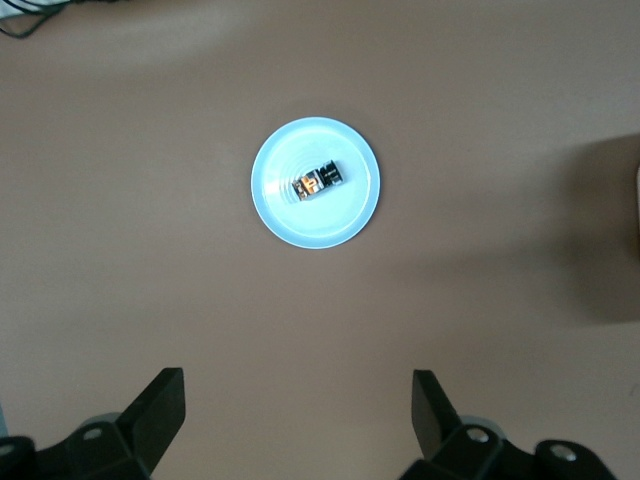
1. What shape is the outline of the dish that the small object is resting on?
Round, like a circle
2. Required end-effector translation to the blue plate near (345, 215), in centimeters?
4.2 centimetres right, 6.9 centimetres up and 41.0 centimetres forward
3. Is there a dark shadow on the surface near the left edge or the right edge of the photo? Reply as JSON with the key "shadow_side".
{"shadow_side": "right"}
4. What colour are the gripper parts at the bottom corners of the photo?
The gripper parts are black.
